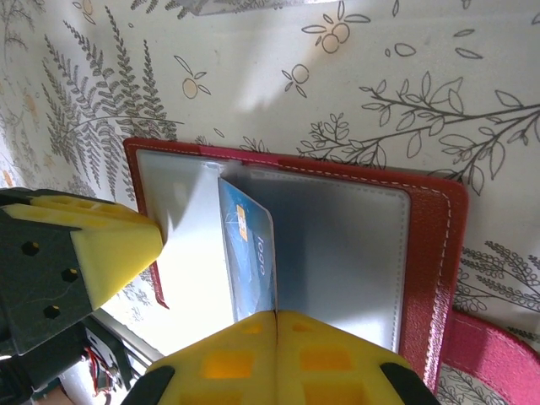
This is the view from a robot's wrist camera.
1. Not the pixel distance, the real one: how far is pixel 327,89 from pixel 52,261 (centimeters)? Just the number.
12.3
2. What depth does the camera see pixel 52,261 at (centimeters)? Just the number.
13.0
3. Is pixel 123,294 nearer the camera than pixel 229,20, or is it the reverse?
pixel 229,20
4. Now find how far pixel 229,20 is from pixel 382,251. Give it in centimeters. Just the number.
9.0
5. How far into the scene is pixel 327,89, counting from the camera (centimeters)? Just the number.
9.6
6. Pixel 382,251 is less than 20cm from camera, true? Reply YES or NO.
YES.
